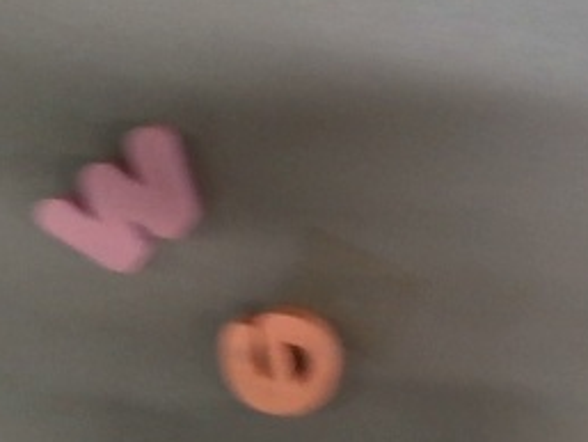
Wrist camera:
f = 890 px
<question>What's the distance from my viewpoint to point (140, 14) in centimetres?</question>
<answer>20.6</answer>
<question>What's the spatial distance between point (179, 369) and point (10, 1) in centimetres?</question>
<answer>9.5</answer>
<question>Report the depth value at point (470, 259). Measure in centimetres.</question>
<answer>20.5</answer>
